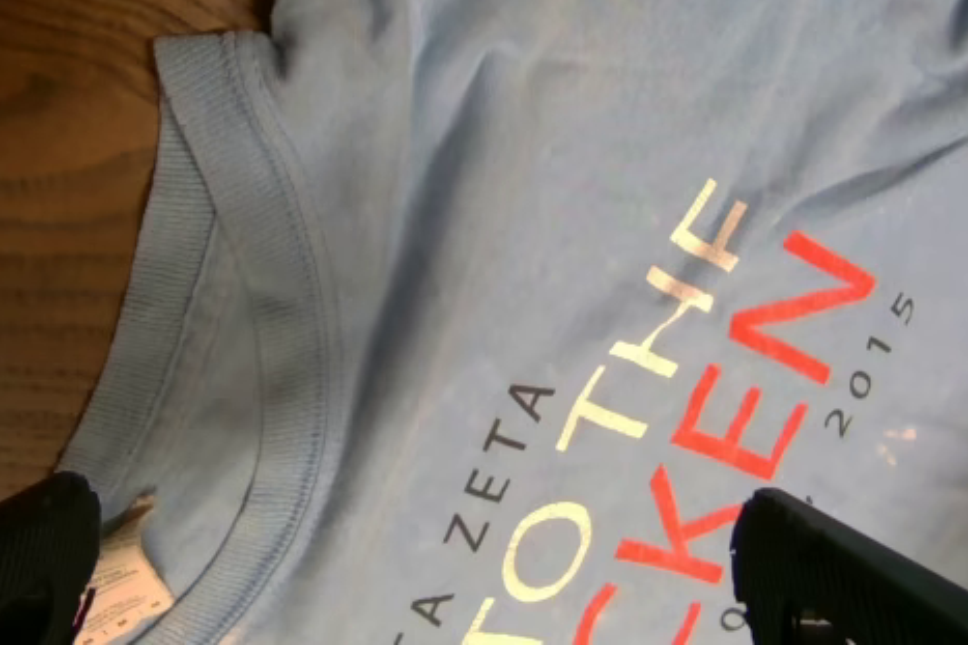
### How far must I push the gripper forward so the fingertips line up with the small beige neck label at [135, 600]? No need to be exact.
Approx. 5 cm.

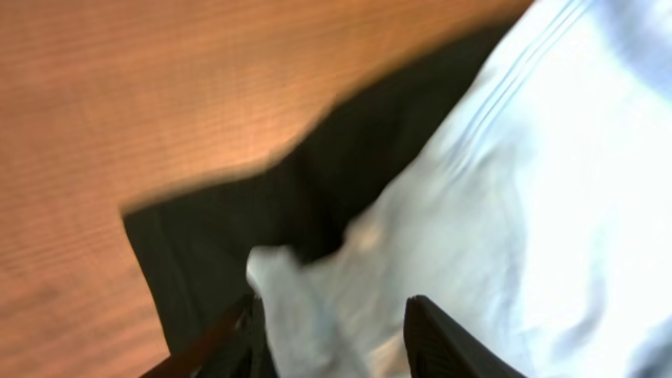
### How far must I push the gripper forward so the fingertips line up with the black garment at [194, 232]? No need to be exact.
Approx. 6 cm.

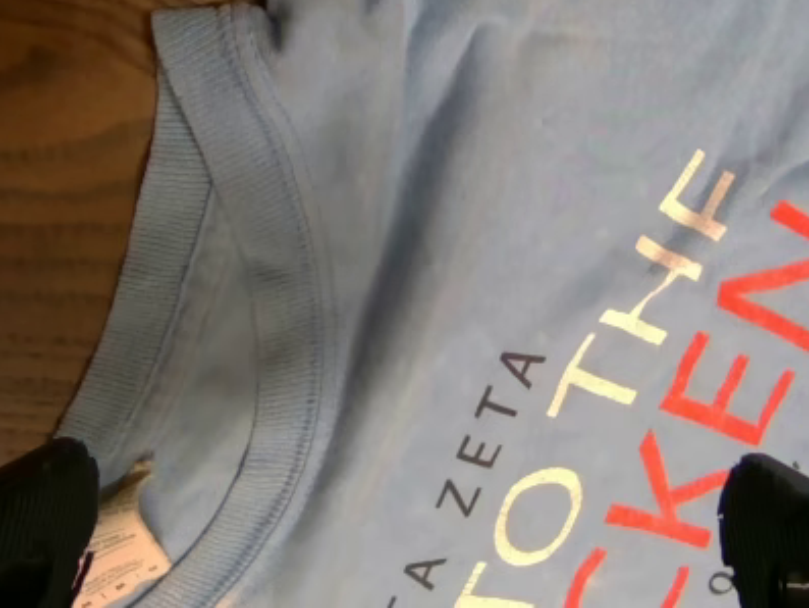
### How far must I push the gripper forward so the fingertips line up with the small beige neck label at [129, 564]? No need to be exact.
Approx. 5 cm.

